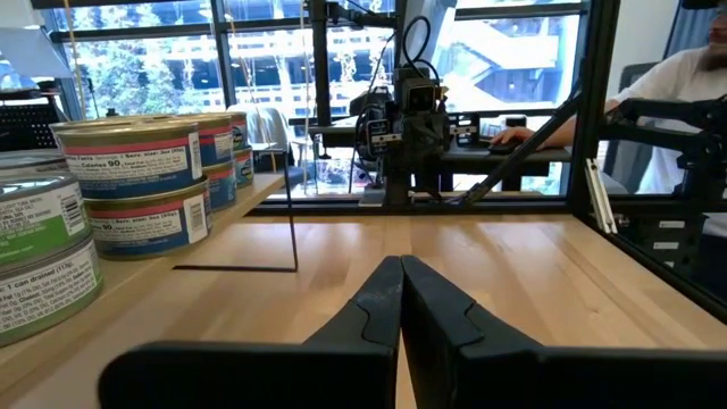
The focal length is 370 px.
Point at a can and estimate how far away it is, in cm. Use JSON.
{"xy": [144, 226], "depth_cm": 23.8}
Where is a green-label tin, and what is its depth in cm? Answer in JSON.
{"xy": [43, 220], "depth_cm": 16.9}
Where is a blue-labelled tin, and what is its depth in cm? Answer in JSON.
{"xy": [130, 160], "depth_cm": 22.6}
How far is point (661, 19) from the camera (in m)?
2.099
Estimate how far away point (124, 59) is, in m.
3.074
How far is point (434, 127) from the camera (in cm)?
58.5
